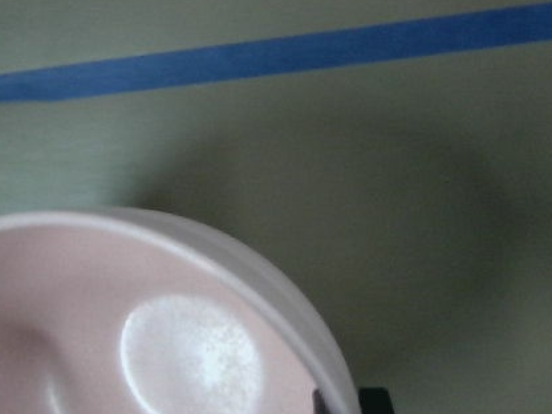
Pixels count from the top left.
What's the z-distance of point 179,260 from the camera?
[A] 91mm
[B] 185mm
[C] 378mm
B

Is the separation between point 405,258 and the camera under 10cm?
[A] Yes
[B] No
B

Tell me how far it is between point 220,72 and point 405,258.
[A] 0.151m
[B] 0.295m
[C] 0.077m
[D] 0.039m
C

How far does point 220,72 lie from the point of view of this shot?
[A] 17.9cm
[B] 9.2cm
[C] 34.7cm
A

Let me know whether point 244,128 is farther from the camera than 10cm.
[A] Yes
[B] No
A

